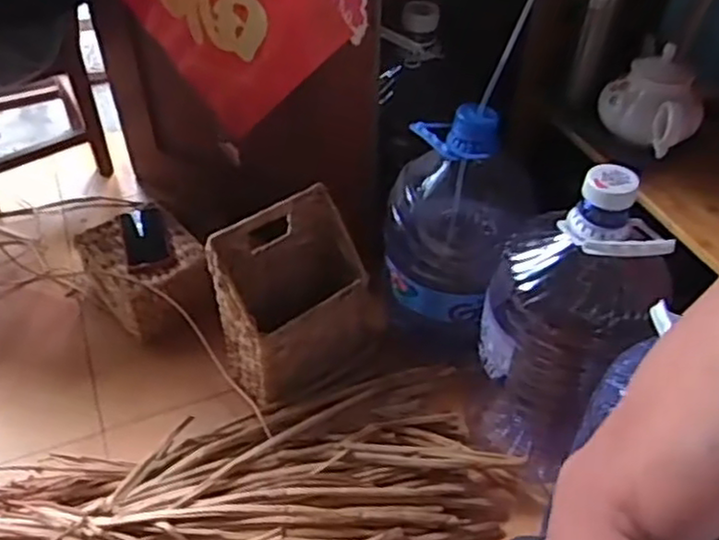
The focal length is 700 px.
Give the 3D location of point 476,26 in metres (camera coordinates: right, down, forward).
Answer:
(0.208, -0.433, 1.240)

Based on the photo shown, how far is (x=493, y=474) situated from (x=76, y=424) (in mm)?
655

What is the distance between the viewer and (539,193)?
1.088 metres

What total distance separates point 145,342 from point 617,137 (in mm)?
863

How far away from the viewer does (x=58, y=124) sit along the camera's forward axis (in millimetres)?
1753

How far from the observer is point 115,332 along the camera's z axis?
4.126ft

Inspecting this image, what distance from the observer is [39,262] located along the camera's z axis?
1.388 m

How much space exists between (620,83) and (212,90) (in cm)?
68.0

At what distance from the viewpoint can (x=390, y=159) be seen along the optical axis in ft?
4.053

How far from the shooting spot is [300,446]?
3.379 ft

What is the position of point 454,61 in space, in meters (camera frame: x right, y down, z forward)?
(0.172, -0.376, 1.260)

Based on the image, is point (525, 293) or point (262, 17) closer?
point (525, 293)

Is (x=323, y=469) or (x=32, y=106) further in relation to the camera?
(x=32, y=106)

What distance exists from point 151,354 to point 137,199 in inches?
17.89

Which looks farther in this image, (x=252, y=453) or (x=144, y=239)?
(x=144, y=239)

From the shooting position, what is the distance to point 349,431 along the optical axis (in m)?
1.064

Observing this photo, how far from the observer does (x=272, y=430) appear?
3.427 feet

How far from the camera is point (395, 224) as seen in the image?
108.0 cm

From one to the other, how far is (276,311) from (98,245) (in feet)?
1.102

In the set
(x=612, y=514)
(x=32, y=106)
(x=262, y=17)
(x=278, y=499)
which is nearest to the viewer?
(x=612, y=514)

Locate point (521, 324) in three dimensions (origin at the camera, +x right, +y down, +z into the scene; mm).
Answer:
(199, 67, 853)

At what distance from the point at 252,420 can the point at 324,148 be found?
48.7cm

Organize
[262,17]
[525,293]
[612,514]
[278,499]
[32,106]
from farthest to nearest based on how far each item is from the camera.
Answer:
[32,106] > [262,17] > [278,499] > [525,293] > [612,514]
